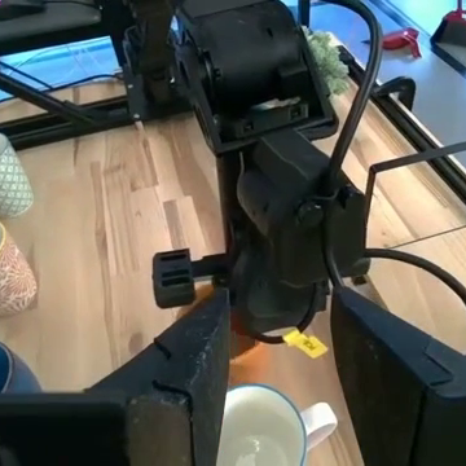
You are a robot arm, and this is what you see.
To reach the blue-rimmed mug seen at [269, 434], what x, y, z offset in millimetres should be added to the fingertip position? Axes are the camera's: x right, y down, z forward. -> (13, 152, 247)
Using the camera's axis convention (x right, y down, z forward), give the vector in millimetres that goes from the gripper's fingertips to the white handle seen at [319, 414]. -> (50, 125, 222)
